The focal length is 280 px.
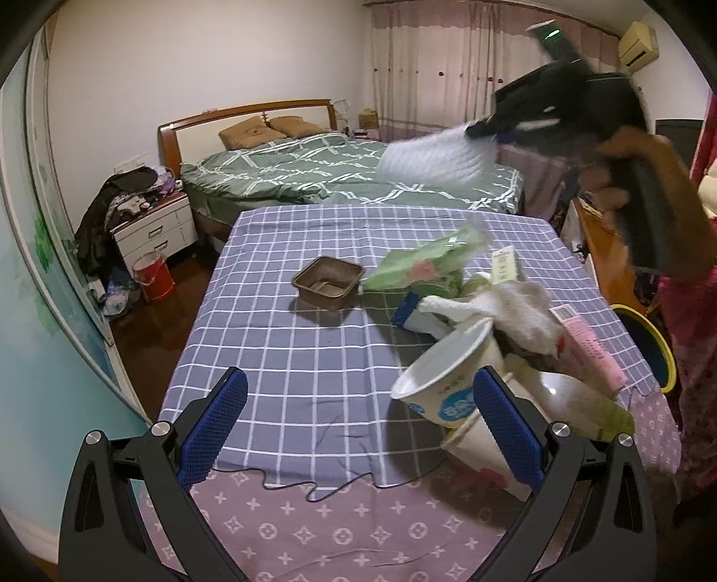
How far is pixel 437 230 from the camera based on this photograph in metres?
0.483

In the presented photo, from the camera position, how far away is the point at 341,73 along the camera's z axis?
2507mm

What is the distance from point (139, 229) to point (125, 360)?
82.5 centimetres

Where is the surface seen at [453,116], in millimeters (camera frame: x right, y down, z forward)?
(1094, -2027, 2496)

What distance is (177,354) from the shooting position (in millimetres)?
1169

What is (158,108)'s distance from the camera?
130.5 centimetres

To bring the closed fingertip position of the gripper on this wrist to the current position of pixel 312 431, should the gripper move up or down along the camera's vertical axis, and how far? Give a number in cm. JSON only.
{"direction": "down", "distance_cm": 7.5}

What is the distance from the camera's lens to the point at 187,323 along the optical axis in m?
1.328

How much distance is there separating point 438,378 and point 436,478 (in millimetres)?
87

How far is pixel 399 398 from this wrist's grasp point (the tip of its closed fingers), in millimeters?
69

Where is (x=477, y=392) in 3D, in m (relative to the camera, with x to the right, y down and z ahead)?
(0.049, 0.040, 0.101)

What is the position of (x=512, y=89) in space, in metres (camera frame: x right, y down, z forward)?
(0.116, -0.154, 0.137)

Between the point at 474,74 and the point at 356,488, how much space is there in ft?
11.211

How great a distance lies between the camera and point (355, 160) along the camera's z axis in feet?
5.520

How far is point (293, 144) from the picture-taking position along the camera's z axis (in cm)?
195.5

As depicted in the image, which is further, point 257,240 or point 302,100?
point 302,100

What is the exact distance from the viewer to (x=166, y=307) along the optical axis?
4.649ft

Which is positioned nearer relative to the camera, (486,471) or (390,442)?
(486,471)

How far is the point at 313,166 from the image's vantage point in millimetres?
1556

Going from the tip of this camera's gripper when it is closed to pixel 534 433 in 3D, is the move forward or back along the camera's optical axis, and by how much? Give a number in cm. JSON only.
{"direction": "back", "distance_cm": 6.9}

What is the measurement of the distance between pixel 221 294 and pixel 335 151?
1913 mm

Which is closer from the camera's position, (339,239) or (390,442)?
(390,442)

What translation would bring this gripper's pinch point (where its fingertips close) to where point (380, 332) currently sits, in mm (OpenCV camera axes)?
(25, 4, 160)

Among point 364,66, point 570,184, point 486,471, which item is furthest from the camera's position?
point 364,66

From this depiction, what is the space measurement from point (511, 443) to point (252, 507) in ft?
0.595

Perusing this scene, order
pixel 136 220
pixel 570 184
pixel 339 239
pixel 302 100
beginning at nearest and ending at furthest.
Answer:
1. pixel 339 239
2. pixel 136 220
3. pixel 570 184
4. pixel 302 100

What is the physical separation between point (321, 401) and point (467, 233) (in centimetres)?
22.4
